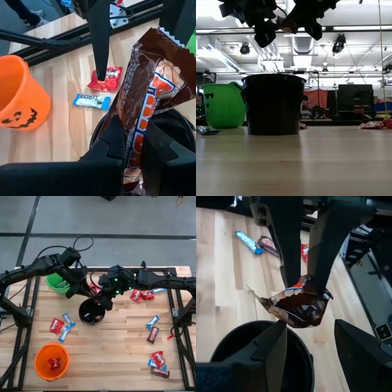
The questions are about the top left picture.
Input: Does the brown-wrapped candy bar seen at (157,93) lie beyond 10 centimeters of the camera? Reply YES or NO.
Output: NO
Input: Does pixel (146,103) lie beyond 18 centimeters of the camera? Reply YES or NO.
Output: NO
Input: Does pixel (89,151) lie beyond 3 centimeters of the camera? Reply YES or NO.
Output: YES
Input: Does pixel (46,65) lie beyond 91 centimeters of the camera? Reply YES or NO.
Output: NO
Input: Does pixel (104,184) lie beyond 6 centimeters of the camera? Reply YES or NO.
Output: NO
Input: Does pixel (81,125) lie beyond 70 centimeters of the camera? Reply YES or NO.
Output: NO
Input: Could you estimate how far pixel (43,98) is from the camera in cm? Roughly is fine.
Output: 44 centimeters
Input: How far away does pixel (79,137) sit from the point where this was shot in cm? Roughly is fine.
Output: 41 centimeters
